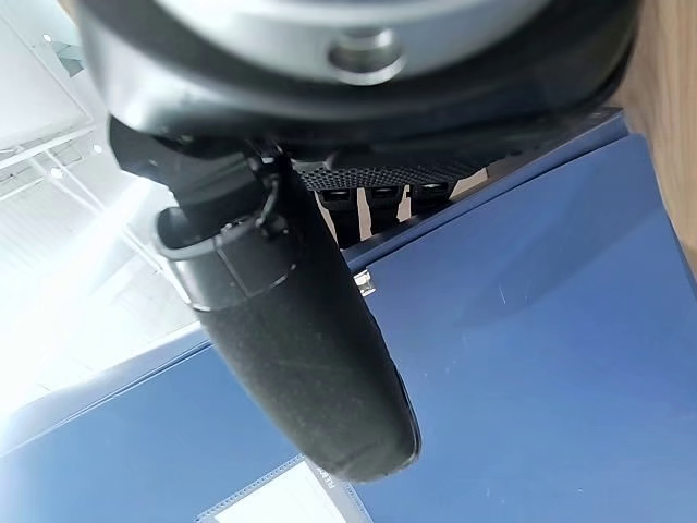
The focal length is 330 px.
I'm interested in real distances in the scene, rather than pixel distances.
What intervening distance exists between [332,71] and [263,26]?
0.034 ft

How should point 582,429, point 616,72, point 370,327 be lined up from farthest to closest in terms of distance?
1. point 582,429
2. point 370,327
3. point 616,72

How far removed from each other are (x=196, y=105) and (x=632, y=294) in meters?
0.174

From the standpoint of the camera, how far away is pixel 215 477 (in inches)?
5.59

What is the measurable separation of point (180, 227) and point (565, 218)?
135 mm

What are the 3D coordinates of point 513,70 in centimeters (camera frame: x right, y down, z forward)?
(2.4, -2.9, 4.8)

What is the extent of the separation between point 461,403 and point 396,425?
0.086m

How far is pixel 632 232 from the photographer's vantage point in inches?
5.25

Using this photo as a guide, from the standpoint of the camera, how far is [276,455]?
5.61 inches

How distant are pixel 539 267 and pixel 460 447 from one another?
0.089 meters

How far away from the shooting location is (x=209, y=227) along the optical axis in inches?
2.24

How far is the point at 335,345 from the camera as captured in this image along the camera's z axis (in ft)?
0.212

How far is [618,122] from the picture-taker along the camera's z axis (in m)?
0.125

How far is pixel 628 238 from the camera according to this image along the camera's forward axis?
5.26 inches

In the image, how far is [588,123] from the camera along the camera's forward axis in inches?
4.67

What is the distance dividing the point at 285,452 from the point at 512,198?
14.1 cm

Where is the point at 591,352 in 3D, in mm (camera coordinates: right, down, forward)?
(108, 35, 146)

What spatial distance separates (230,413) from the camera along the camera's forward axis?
134 mm

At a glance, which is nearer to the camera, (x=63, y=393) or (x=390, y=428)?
(x=390, y=428)

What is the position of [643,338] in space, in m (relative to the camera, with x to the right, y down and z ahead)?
(0.132, 0.029, 0.147)

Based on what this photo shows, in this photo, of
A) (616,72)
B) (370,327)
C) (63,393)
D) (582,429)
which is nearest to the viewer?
(616,72)

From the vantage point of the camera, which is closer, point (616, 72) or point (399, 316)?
point (616, 72)
